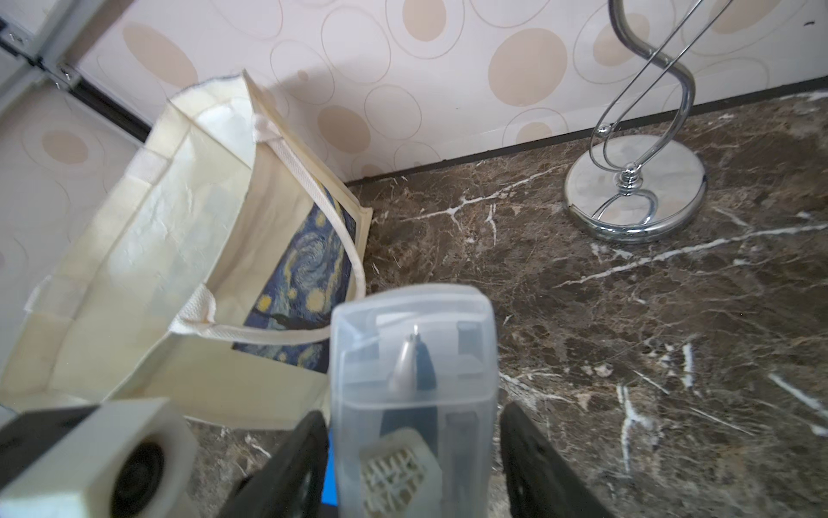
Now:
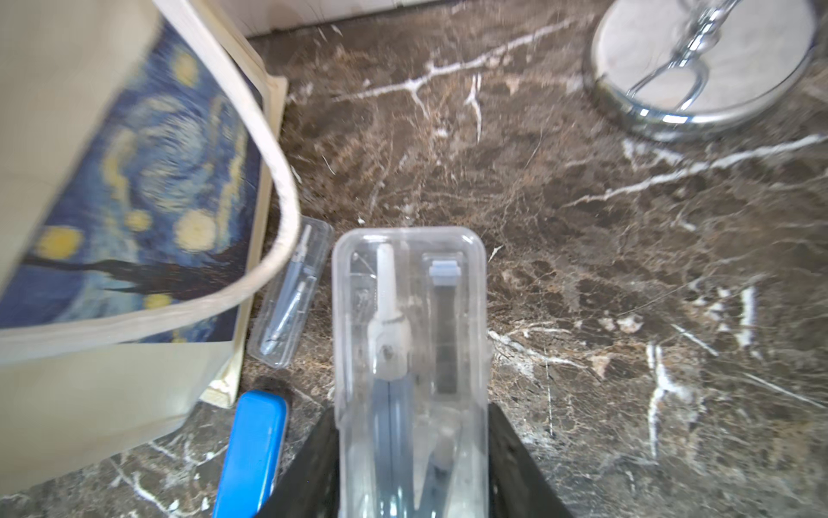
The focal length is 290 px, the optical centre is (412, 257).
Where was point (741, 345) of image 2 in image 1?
[686, 386]
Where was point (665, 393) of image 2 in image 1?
[633, 422]
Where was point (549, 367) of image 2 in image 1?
[547, 401]
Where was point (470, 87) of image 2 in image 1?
[489, 211]
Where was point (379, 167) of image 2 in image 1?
[429, 263]
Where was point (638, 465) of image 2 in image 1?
[616, 478]
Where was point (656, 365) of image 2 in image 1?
[624, 401]
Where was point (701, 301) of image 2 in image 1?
[654, 353]
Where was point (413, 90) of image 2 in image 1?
[452, 213]
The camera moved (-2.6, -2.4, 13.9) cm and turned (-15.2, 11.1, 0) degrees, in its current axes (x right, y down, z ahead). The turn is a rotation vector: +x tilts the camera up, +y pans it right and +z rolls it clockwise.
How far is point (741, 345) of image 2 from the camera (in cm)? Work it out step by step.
Match in image 1: (686, 386)
Lens distortion: small, but non-square pixels can throw off triangulation
Depth ≈ 19.6 cm
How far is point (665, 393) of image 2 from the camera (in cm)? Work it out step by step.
Match in image 1: (633, 422)
Lens distortion: small, but non-square pixels can throw off triangulation
Depth ≈ 20.2 cm
